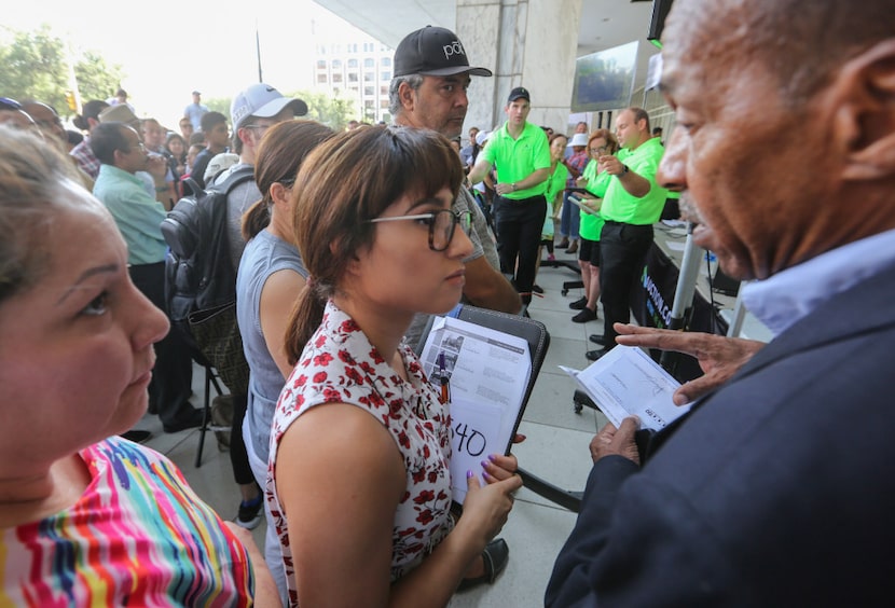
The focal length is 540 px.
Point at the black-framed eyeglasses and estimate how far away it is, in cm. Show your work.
Pixel: (438, 225)
Opposite edges: (368, 221), (471, 228)
Apparent span = sqrt((471 - 368)**2 + (228 - 221)**2) = 103 px
Physical span ~ 14.4 cm
Distance = focal length * physical span / apparent span = 540 * 14.4 / 103 = 75.5 cm
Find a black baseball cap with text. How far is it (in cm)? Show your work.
Pixel: (434, 54)
Opposite edges: (396, 50), (490, 70)
Apparent span = sqrt((490 - 396)**2 + (70 - 50)**2) = 96 px
Physical span ~ 22.5 cm
Distance = focal length * physical span / apparent span = 540 * 22.5 / 96 = 126.6 cm
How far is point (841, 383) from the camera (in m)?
0.397
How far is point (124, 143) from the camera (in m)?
1.609
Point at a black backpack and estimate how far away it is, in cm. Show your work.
Pixel: (206, 279)
Opposite edges: (193, 182), (234, 391)
Apparent span = sqrt((234 - 193)**2 + (391 - 182)**2) = 213 px
Physical span ~ 48.9 cm
Distance = focal length * physical span / apparent span = 540 * 48.9 / 213 = 124.0 cm
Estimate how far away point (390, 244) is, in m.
0.719
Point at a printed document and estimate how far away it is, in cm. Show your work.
Pixel: (477, 390)
Opposite edges: (462, 502), (472, 323)
Apparent span = sqrt((472 - 462)**2 + (502 - 323)**2) = 179 px
Physical span ~ 28.7 cm
Distance = focal length * physical span / apparent span = 540 * 28.7 / 179 = 86.6 cm
